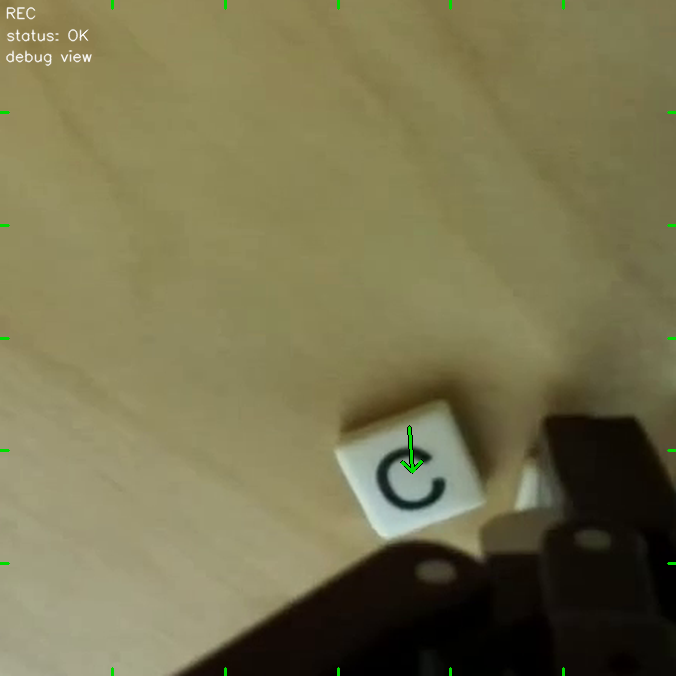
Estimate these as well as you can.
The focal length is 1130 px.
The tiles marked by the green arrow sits 17.2 centimeters from the camera.
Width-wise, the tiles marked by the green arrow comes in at 1.9 centimeters.
